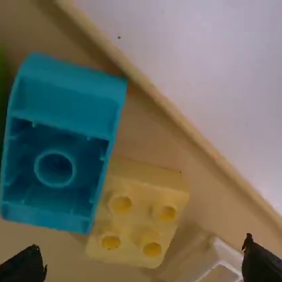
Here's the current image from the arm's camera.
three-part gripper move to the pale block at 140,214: Left: 0.1cm, up: 1.4cm and forward: 0.8cm
